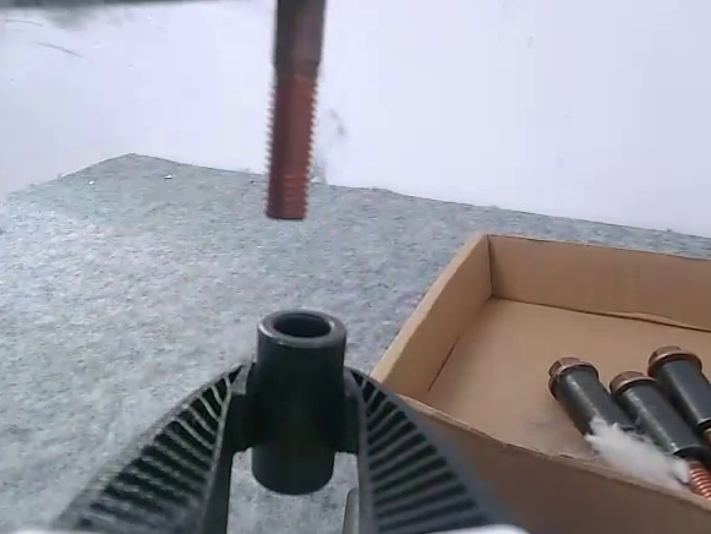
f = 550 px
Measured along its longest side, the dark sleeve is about 39 millimetres.
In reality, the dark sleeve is 20 millimetres wide.
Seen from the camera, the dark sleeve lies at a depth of 107 millimetres.
